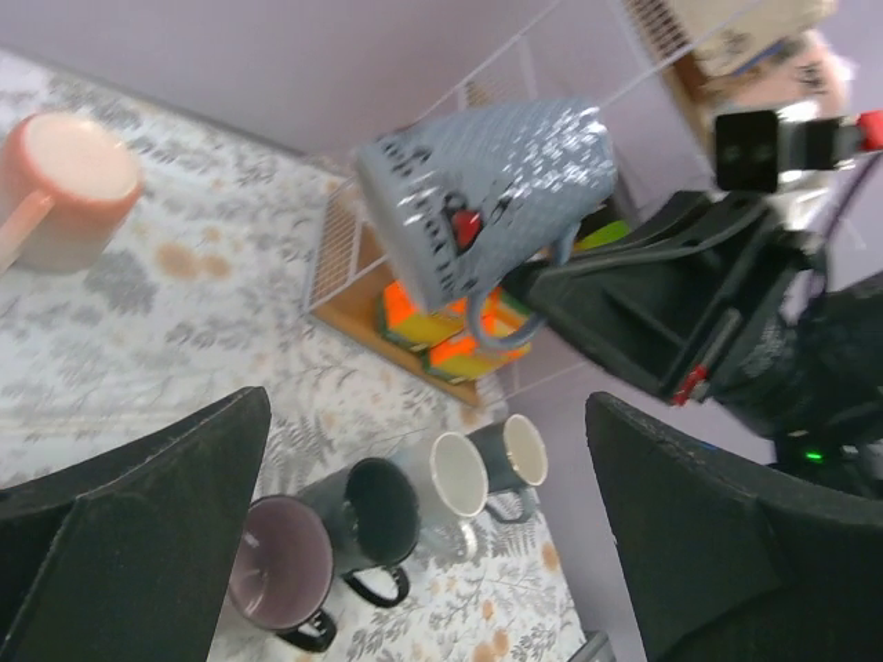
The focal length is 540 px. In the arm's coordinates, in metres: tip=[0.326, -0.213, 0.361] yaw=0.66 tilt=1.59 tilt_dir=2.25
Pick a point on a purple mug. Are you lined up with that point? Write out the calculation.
Purple mug: at (283, 566)
Where the gripper would land if it went straight down: (4, 614)
Gap right in the picture ≈ 0.156 m
Gap up in the picture ≈ 0.057 m
Picture right, in the arm's axes = (cos(yaw), sin(yaw)) = (cos(0.66), sin(0.66)) = (0.790, 0.613)
Picture up, in the arm's axes = (-sin(yaw), cos(yaw)) = (-0.613, 0.790)
Move = gap right × picture right + gap up × picture up = 0.156 × (0.790, 0.613) + 0.057 × (-0.613, 0.790) = (0.088, 0.141) m
Target = tip + move = (0.326, -0.213) + (0.088, 0.141) = (0.414, -0.072) m
Length of the move = √(0.088² + 0.141²) = 0.166 m
Lined up (within 0.02 m)? 0.166 ≥ 0.02, so no
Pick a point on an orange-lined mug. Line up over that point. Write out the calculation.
Orange-lined mug: at (72, 185)
Where the gripper would land if it went straight down: (4, 614)
Gap right in the picture ≈ -0.101 m, after correcting for the viewing angle (in raw pixels, the point is right of the landing spot)
Gap up in the picture ≈ 0.227 m
Picture right, in the arm's axes = (cos(yaw), sin(yaw)) = (cos(0.66), sin(0.66)) = (0.790, 0.613)
Picture up, in the arm's axes = (-sin(yaw), cos(yaw)) = (-0.613, 0.790)
Move = gap right × picture right + gap up × picture up = -0.101 × (0.790, 0.613) + 0.227 × (-0.613, 0.790) = (-0.219, 0.117) m
Target = tip + move = (0.326, -0.213) + (-0.219, 0.117) = (0.107, -0.096) m
Length of the move = √((-0.219)² + 0.117²) = 0.248 m
Lined up to begin with (within 0.02 m)? 0.248 ≥ 0.02, so no
